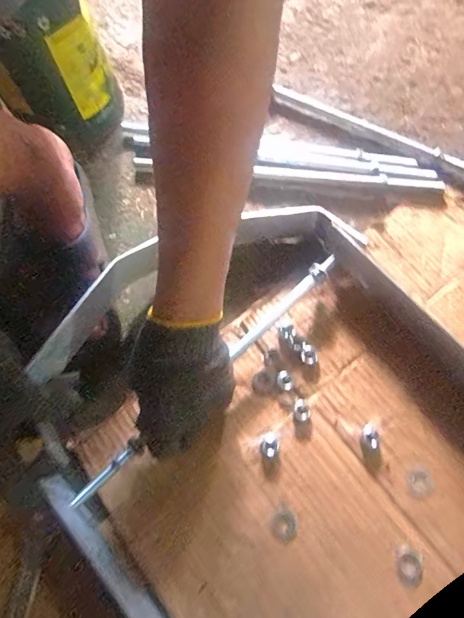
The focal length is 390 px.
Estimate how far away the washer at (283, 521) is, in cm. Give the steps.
Edge pixels: (283, 504), (284, 543)
True span ≈ 3.9 cm
Span in pixels = √((284 − 283)² + (543 − 504)²) = 39 px
Depth = focal length × true span ÷ span in pixels = 390 × 3.9 ÷ 39 = 39.0 cm
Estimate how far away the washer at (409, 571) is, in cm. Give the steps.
Edge pixels: (409, 551), (409, 587)
True span ≈ 3.5 cm
Span in pixels = 587 − 551 = 36 px
Depth = focal length × true span ÷ span in pixels = 390 × 3.5 ÷ 36 = 37.9 cm
